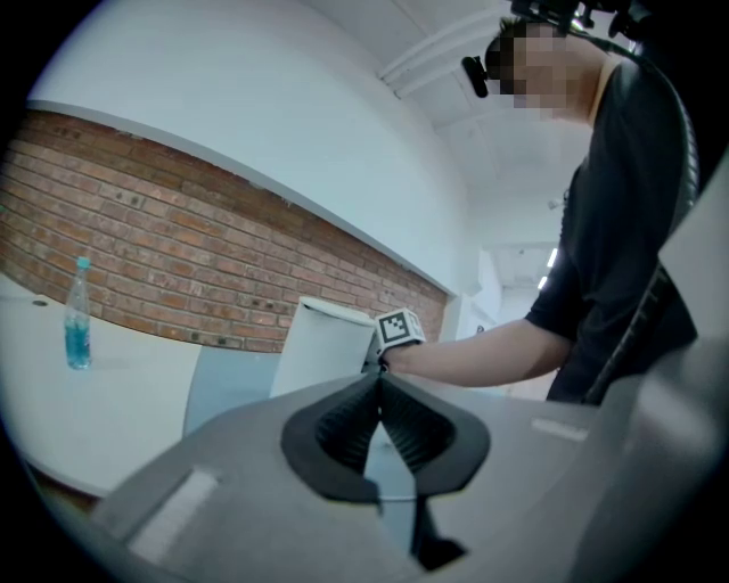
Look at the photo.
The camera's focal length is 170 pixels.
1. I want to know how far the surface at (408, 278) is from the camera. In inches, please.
around 53.8 inches
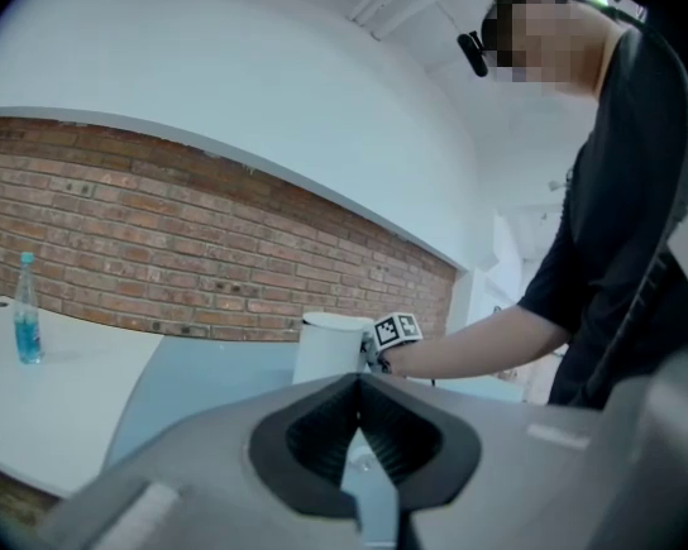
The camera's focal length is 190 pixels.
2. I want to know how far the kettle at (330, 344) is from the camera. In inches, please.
around 13.8 inches
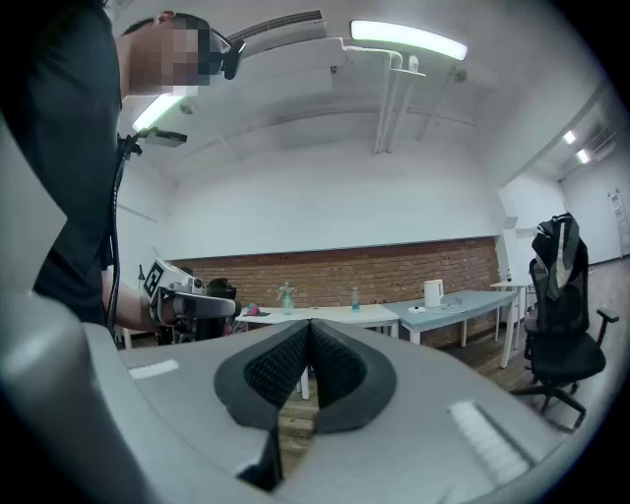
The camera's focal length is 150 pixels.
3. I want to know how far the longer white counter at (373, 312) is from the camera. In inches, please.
around 46.7 inches
